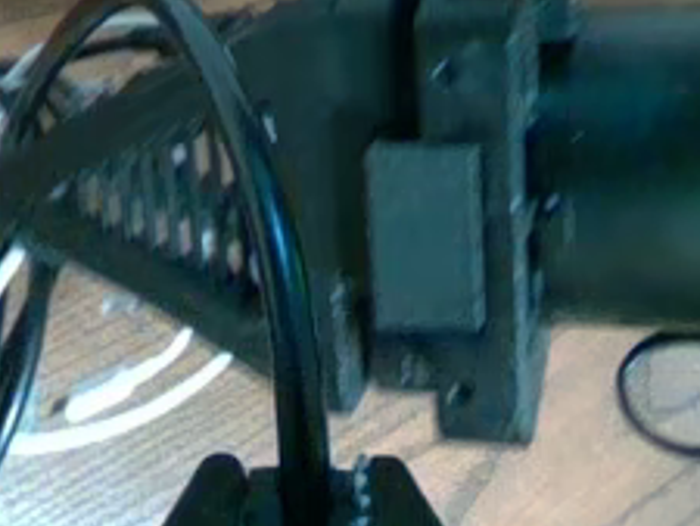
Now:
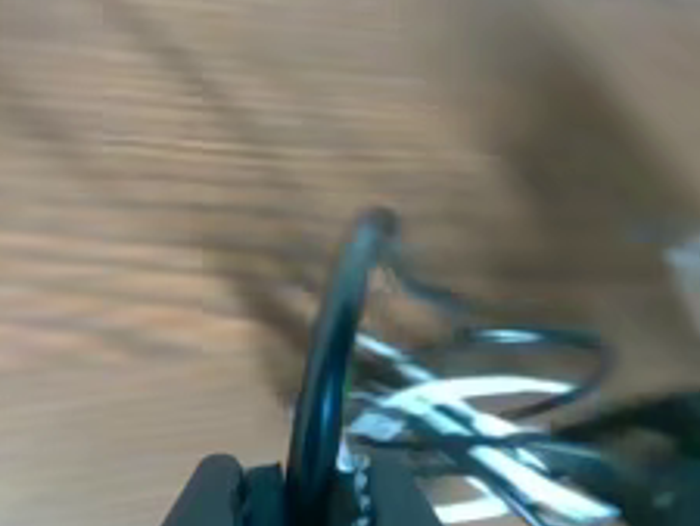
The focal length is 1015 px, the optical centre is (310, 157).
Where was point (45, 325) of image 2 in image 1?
out of view
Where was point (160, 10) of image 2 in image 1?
out of view
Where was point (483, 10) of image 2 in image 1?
out of view
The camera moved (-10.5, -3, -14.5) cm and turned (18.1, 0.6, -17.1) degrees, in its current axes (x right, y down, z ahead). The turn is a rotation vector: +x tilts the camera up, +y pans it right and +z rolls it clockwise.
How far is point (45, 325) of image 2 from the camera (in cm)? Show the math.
In image 1: out of view, so can't triangulate
Depth ≈ 39.3 cm
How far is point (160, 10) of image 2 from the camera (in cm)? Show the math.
In image 1: out of view, so can't triangulate
Depth ≈ 45.5 cm
